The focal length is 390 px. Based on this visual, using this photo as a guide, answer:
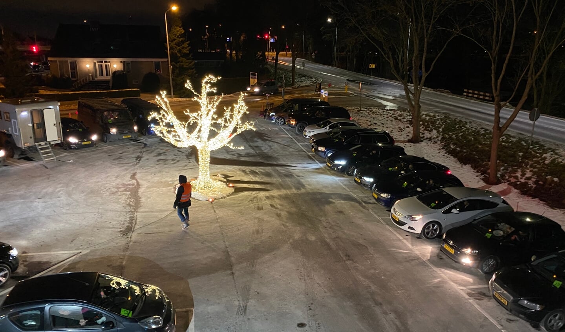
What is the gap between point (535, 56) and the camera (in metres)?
14.8

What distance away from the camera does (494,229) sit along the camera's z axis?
34.9 ft

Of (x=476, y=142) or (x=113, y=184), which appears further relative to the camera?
(x=476, y=142)

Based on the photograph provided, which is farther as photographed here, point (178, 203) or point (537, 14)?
point (537, 14)

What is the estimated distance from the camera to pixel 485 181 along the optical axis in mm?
17938

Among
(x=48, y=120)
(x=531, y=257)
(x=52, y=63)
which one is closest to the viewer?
(x=531, y=257)

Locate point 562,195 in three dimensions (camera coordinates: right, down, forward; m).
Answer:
(10.85, 1.16, 15.26)

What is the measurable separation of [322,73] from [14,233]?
182 feet

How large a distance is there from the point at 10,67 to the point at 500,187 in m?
41.8

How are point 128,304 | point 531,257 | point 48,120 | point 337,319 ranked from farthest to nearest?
1. point 48,120
2. point 531,257
3. point 337,319
4. point 128,304

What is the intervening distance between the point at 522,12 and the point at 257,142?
1450 centimetres

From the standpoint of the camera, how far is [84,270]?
9.83 meters

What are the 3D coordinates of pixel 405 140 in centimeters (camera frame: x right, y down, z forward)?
(774, -158, 2478)

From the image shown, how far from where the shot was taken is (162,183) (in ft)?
54.0

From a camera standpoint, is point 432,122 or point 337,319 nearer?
point 337,319

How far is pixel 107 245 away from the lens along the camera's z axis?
11.1 m

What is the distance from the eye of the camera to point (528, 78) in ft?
51.7

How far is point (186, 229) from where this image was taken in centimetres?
1220

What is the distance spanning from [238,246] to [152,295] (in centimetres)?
401

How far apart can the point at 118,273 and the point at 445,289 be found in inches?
309

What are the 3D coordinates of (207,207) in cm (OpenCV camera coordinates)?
(-267, 148, 1409)

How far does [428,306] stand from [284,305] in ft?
10.3

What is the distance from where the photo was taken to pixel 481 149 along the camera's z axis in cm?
2097
